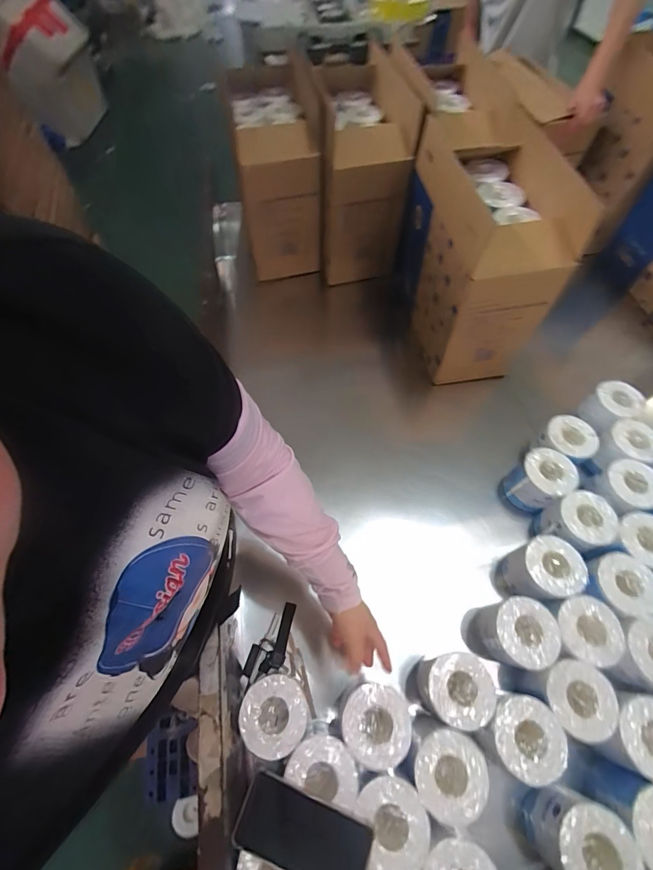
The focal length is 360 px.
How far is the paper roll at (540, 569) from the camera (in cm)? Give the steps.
Opposite edges: (493, 571), (588, 571)
Real size ≈ 17.7 cm
Size in pixels = 588 - 493 = 95 px
Distance = focal length · real size / size in pixels = 360 · 17.7 / 95 = 67.1 cm
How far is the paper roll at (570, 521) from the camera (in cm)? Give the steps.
Opposite edges: (532, 521), (618, 521)
Real size ≈ 16.9 cm
Size in pixels = 618 - 532 = 86 px
Distance = focal length · real size / size in pixels = 360 · 16.9 / 86 = 70.7 cm
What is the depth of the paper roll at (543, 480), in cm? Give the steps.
Opposite edges: (565, 456), (516, 511)
Real size ≈ 15.6 cm
Size in pixels = √((565 - 516)² + (511 - 456)²) = 74 px
Distance = focal length · real size / size in pixels = 360 · 15.6 / 74 = 75.9 cm
